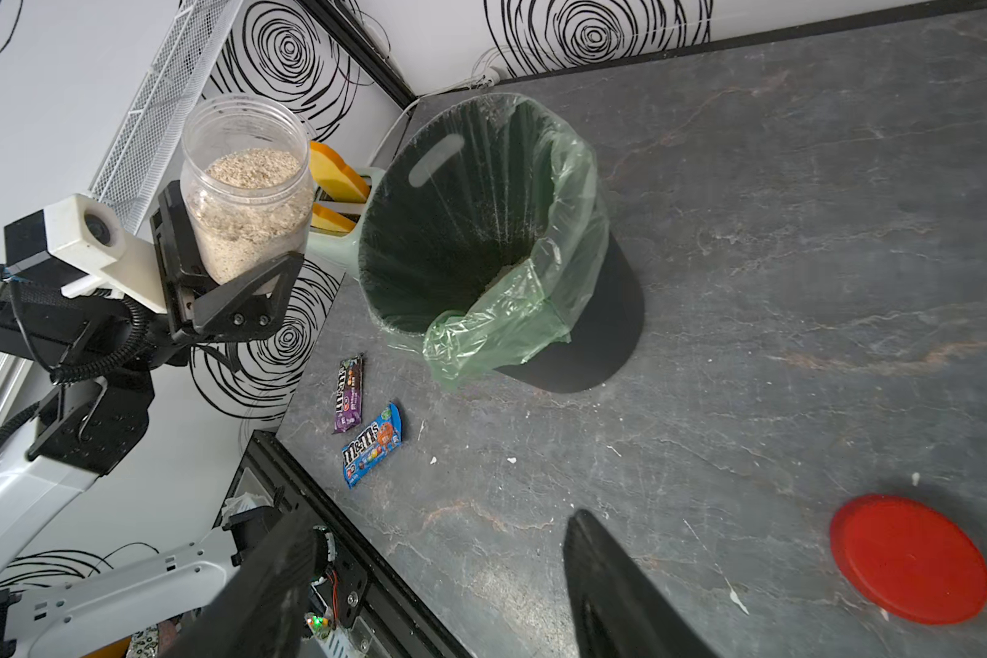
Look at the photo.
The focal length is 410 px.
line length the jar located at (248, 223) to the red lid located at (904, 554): 464 mm
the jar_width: 76 mm
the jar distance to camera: 252 mm
